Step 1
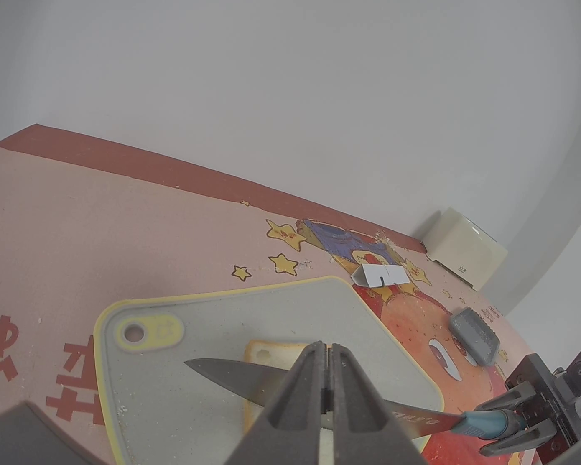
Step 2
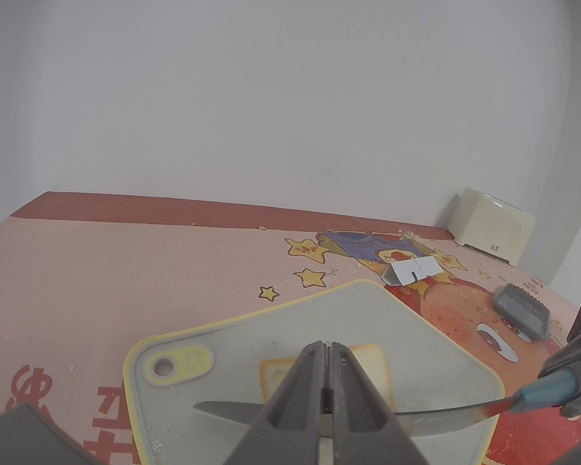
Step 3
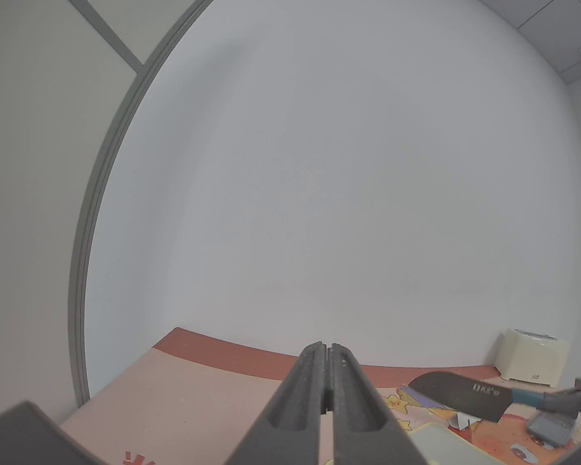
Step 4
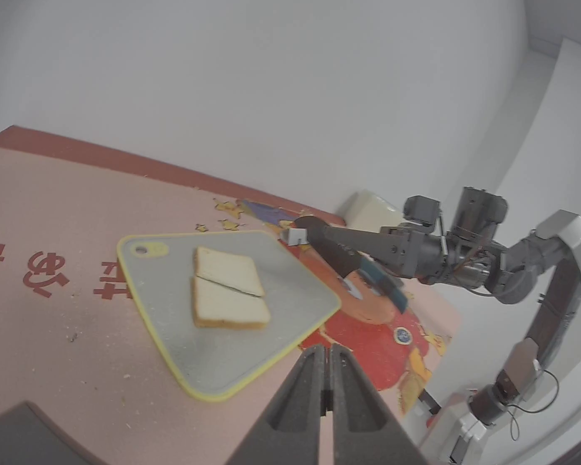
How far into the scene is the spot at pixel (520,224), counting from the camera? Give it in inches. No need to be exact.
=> The estimated depth of the spot at pixel (520,224) from the camera is 31 inches.
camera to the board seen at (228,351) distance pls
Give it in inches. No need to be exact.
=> Relative to the camera, the board seen at (228,351) sits at a depth of 7 inches.
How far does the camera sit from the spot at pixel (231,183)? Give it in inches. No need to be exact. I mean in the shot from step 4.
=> As far as I can tell, the spot at pixel (231,183) is 21 inches from the camera.
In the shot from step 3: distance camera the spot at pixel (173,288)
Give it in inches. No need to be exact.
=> The image puts the spot at pixel (173,288) at a depth of 20 inches.
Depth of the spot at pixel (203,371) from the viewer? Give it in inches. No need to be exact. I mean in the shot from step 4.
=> The z-distance from the camera to the spot at pixel (203,371) is 6 inches.
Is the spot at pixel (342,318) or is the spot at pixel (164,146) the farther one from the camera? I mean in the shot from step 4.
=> Between the spot at pixel (164,146) and the spot at pixel (342,318), the one that lies farther from the camera is the spot at pixel (164,146).
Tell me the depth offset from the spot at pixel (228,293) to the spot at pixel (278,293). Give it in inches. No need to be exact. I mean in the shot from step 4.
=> Compared with the spot at pixel (228,293), the spot at pixel (278,293) is farther from the lens by 2 inches.
